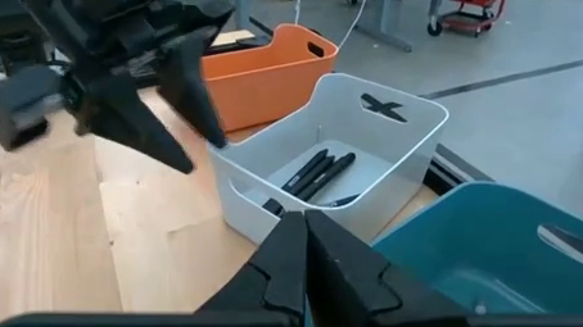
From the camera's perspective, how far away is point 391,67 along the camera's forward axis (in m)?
2.824

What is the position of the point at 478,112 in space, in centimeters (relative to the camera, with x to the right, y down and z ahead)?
(101.3, -28.2, 233.4)

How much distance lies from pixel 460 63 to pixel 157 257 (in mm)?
2957

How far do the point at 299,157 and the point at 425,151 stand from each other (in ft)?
0.463

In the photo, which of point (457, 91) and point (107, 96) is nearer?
point (107, 96)

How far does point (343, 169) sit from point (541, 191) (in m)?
1.677

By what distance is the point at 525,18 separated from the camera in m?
3.762

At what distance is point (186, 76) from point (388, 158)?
0.773 feet

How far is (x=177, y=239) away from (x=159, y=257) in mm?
23

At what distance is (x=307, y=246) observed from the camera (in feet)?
0.279

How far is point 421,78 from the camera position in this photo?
2679 mm

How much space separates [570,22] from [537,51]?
92.1 centimetres

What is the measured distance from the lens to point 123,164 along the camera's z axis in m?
0.439

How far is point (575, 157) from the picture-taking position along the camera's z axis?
2014 mm

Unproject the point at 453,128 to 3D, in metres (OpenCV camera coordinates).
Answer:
(0.826, -0.179, 2.188)

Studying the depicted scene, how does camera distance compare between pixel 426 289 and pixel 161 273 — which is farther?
pixel 161 273

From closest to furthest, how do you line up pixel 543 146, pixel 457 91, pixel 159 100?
1. pixel 159 100
2. pixel 543 146
3. pixel 457 91

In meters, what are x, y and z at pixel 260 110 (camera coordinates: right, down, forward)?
(-0.038, -0.063, 0.494)

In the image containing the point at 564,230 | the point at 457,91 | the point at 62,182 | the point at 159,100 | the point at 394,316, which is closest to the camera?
the point at 394,316

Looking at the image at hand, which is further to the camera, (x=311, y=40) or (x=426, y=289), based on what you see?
(x=311, y=40)

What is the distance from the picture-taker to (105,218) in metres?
0.370

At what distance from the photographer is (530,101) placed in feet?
8.082

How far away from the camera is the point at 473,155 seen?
1.997 metres
